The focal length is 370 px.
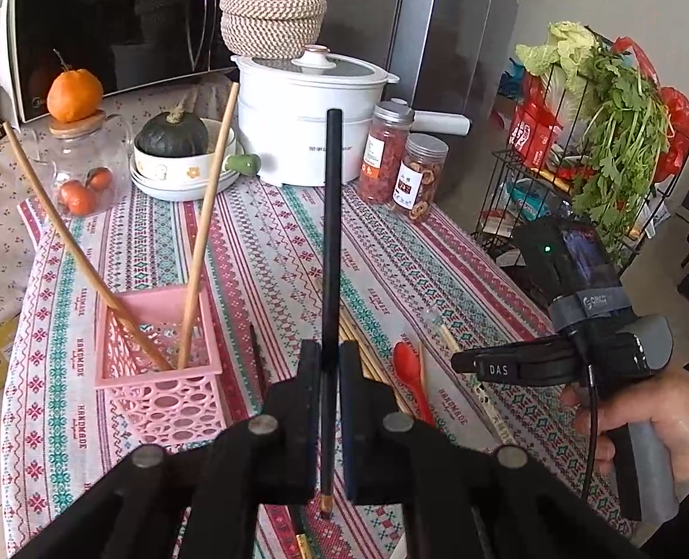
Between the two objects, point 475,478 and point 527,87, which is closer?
point 475,478

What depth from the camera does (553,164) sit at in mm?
487

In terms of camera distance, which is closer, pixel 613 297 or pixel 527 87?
pixel 613 297

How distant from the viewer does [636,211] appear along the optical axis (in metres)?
0.349

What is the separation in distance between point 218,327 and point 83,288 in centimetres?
16.1

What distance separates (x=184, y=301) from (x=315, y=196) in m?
0.331

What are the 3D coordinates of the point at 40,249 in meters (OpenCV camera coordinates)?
(-0.377, -0.031, 0.345)

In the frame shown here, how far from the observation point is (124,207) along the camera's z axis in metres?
0.434

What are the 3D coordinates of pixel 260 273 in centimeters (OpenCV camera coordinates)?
(-9.1, -0.6, 39.5)

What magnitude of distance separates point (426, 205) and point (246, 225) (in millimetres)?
249

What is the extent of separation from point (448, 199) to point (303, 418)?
127.8 cm

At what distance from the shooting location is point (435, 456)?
0.228 feet

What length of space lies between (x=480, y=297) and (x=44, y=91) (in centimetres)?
66.7

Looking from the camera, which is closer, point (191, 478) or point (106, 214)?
point (191, 478)

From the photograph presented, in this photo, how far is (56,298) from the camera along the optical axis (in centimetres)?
30.3

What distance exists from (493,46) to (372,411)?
124.4 centimetres

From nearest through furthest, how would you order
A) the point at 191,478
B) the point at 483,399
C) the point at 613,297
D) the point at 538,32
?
the point at 191,478 → the point at 613,297 → the point at 483,399 → the point at 538,32

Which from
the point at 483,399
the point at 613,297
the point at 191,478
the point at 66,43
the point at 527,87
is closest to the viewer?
the point at 191,478

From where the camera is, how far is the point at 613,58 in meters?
0.311

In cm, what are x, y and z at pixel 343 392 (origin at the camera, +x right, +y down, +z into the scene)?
(0.0, 2.9, 9.2)

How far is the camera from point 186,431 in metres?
0.232

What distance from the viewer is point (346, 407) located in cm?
8.6

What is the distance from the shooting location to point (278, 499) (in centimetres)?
6.8
